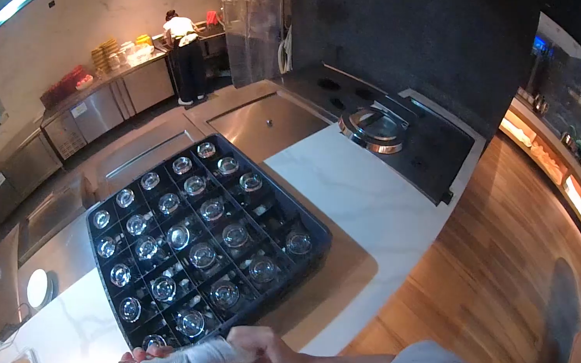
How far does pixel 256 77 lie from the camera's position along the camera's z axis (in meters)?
2.61

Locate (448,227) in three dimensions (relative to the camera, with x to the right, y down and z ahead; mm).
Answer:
(1420, 380, 1778)

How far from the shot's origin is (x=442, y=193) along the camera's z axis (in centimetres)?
79.3

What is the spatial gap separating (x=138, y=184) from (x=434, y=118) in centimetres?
140.8

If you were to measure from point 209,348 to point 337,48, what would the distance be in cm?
197.3

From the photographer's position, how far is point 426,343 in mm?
289

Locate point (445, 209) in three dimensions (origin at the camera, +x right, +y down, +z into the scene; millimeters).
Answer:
(573, 91, 745)

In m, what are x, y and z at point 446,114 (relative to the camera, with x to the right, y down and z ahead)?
(0.941, -0.422, 1.189)

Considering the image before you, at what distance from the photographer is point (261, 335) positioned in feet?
0.82

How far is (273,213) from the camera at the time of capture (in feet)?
2.15

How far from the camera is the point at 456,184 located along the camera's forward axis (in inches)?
32.76

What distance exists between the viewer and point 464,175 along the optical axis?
877mm

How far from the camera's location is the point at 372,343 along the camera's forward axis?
3.655ft

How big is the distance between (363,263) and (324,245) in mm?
130

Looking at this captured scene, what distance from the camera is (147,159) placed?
1.01 m

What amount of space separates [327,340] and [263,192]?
1.361ft
